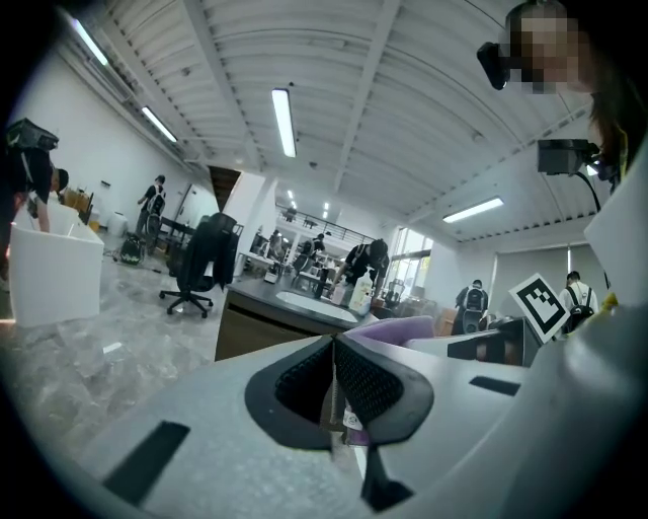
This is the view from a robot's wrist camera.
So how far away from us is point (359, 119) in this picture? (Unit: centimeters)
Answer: 153.5
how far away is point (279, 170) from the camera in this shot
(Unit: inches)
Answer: 125.7
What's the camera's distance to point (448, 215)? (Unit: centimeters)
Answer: 229.5
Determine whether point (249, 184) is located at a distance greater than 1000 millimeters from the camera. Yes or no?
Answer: Yes.
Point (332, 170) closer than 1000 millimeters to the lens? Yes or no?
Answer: No.
